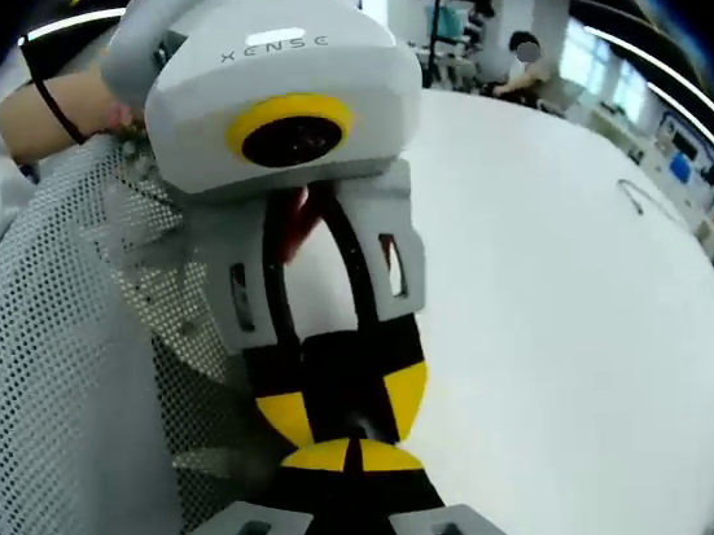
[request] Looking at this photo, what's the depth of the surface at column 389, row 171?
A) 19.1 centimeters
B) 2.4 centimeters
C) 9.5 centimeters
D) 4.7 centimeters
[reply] C
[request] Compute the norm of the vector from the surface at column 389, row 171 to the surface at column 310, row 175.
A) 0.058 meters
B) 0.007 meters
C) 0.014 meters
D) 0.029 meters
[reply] D
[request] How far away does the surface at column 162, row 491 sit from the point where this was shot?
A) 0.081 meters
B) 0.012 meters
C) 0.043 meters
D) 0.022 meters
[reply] A
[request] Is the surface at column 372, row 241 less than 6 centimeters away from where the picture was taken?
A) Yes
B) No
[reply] B
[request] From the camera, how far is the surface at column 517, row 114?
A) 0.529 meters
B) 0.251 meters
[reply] A
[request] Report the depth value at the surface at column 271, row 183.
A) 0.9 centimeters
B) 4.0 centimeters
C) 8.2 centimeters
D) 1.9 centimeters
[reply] C
